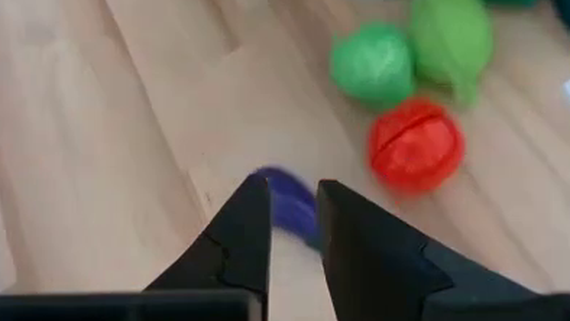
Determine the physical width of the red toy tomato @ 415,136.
I'd say 5.0 cm.

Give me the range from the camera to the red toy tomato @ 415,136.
Close to 25.3 cm.

